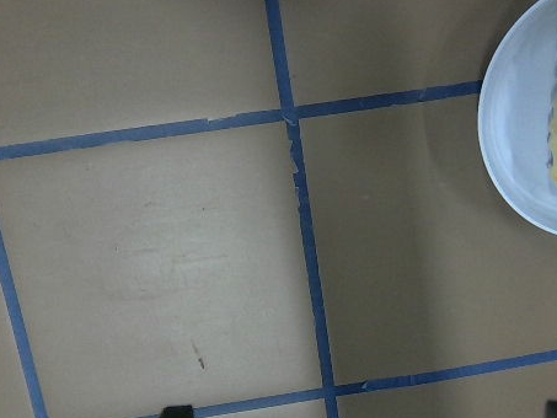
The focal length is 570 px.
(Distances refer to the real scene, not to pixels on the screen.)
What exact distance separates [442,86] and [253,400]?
302mm

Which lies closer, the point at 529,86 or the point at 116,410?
the point at 529,86

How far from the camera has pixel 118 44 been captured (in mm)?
430

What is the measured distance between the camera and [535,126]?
44.0 cm

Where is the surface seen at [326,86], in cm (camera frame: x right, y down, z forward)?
(3.7, -9.4, 43.6)

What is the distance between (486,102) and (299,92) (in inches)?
5.62

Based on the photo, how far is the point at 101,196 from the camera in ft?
1.488

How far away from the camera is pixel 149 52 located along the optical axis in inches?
16.98

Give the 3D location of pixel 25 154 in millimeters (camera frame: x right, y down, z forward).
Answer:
(-191, -41, 447)

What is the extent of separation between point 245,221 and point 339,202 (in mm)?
77

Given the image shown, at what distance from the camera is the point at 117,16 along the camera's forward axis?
426 millimetres

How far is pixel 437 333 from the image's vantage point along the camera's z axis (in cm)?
47.8

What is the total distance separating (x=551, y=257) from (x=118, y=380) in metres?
0.377

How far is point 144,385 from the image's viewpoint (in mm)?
487

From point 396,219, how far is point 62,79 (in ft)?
0.908

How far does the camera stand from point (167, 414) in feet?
0.466

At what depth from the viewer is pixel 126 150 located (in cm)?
44.6

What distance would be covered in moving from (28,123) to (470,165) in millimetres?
342

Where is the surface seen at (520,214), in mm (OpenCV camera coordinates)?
(189, 4, 433)

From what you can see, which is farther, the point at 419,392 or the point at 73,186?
the point at 419,392

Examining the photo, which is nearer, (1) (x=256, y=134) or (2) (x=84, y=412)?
(1) (x=256, y=134)
